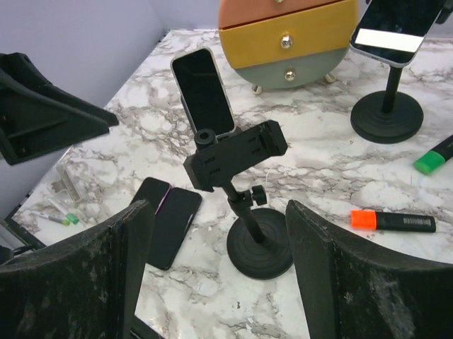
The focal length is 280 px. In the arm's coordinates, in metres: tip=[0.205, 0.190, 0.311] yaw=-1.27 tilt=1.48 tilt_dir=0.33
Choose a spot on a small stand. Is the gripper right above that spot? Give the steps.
Small stand: pixel (387, 116)
Going straight down, the gripper lands at: (288, 301)
Offset right in the image ≈ 0.205 m
Offset up in the image ≈ 0.272 m
Image right, in the arm's axes = (cos(yaw), sin(yaw)) = (cos(-1.27), sin(-1.27)) = (0.296, -0.955)
Image up, in the arm's axes = (-sin(yaw), cos(yaw)) = (0.955, 0.296)
Move = offset right · image right + offset up · image up = 0.205 · (0.296, -0.955) + 0.272 · (0.955, 0.296) = (0.320, -0.115) m
Target = tip + move = (0.205, 0.190) + (0.320, -0.115) = (0.525, 0.075) m
Length of the move = √(0.320² + (-0.115)²) = 0.340 m
Lined up (within 0.02 m)? 0.340 ≥ 0.02, so no
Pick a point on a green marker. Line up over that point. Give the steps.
Green marker: pixel (441, 153)
Going straight down, the gripper lands at: (288, 301)
Offset right in the image ≈ 0.255 m
Offset up in the image ≈ 0.186 m
Image right, in the arm's axes = (cos(yaw), sin(yaw)) = (cos(-1.27), sin(-1.27)) = (0.296, -0.955)
Image up, in the arm's axes = (-sin(yaw), cos(yaw)) = (0.955, 0.296)
Move = offset right · image right + offset up · image up = 0.255 · (0.296, -0.955) + 0.186 · (0.955, 0.296) = (0.253, -0.188) m
Target = tip + move = (0.205, 0.190) + (0.253, -0.188) = (0.458, 0.002) m
Length of the move = √(0.253² + (-0.188)²) = 0.315 m
Lined up already (within 0.02 m)? 0.315 ≥ 0.02, so no
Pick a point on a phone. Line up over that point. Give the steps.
Phone: pixel (195, 72)
Going straight down, the gripper lands at: (288, 301)
Offset right in the image ≈ -0.092 m
Offset up in the image ≈ 0.333 m
Image right, in the arm's axes = (cos(yaw), sin(yaw)) = (cos(-1.27), sin(-1.27)) = (0.296, -0.955)
Image up, in the arm's axes = (-sin(yaw), cos(yaw)) = (0.955, 0.296)
Move = offset right · image right + offset up · image up = -0.092 · (0.296, -0.955) + 0.333 · (0.955, 0.296) = (0.291, 0.186) m
Target = tip + move = (0.205, 0.190) + (0.291, 0.186) = (0.496, 0.376) m
Length of the move = √(0.291² + 0.186²) = 0.345 m
Lined up already (within 0.02 m)? 0.345 ≥ 0.02, so no
